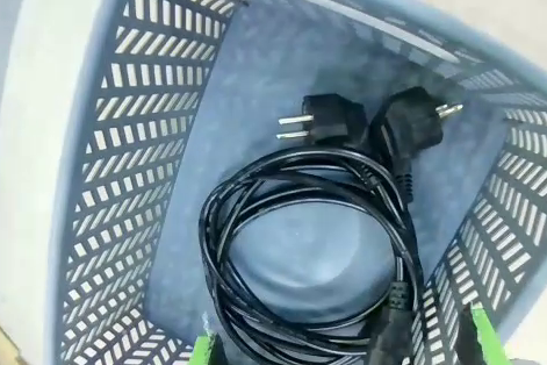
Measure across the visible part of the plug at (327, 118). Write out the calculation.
Physical size ≈ 4.4 cm
Edge pixels: (294, 116), (366, 122)
Size in pixels = √((366 - 294)² + (122 - 116)²) = 72 px
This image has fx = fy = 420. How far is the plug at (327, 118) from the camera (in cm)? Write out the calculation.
Distance from the camera = focal length × physical size / size in pixels = 420 × 4.4 / 72 = 25.7 cm
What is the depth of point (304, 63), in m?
0.260
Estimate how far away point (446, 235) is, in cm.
27.3
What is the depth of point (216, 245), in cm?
29.9
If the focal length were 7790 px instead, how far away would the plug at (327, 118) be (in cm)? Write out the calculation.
Distance from the camera = focal length × physical size / size in pixels = 7790 × 4.4 / 72 = 476.1 cm
